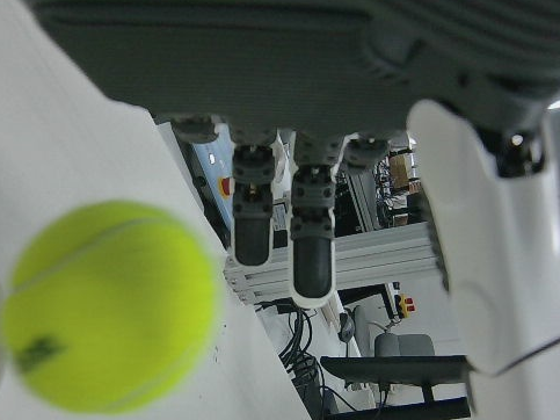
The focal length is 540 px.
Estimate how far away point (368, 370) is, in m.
0.928
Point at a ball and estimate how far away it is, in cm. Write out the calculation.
Position in the image: (108, 306)
Edge pixels: (14, 362), (207, 252)
Span in pixels = √((207 - 14)² + (362 - 252)²) = 222 px
Actual span ≈ 7.7 cm
Depth = focal length × actual span / span in pixels = 540 × 7.7 / 222 = 18.7 cm
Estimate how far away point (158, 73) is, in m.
0.084
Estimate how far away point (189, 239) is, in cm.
20.5
